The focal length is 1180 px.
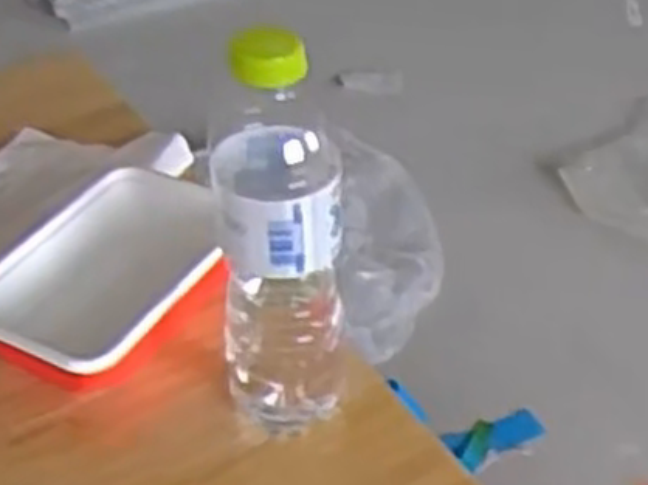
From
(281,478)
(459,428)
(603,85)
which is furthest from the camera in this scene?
(603,85)

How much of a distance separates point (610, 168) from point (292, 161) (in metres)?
1.153

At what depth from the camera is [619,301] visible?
1444 millimetres

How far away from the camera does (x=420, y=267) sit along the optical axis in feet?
4.830

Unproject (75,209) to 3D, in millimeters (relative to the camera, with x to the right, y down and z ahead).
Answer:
(-155, -20, 729)

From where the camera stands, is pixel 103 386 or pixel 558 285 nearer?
pixel 103 386

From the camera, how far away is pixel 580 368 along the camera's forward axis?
137.2 cm

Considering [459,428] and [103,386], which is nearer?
[103,386]

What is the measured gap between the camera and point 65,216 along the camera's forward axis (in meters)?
0.725

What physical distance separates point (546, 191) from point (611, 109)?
0.223 metres

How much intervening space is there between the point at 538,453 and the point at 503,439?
42 mm

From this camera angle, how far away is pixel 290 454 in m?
0.636

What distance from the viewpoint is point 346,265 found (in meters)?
1.435

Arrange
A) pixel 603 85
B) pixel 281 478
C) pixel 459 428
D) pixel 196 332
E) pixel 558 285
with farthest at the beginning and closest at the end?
1. pixel 603 85
2. pixel 558 285
3. pixel 459 428
4. pixel 196 332
5. pixel 281 478

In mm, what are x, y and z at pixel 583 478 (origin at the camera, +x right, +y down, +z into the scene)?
(264, 239, 1215)

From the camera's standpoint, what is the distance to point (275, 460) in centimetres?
63.4

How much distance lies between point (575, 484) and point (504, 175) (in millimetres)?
535

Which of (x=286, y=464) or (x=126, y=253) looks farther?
(x=126, y=253)

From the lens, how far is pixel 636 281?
146.5 cm

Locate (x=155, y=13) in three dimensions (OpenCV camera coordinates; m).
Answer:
(-0.286, -0.390, 1.994)

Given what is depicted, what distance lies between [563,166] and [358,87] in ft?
1.107

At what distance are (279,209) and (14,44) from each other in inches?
60.46

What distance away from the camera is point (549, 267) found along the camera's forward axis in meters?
1.484
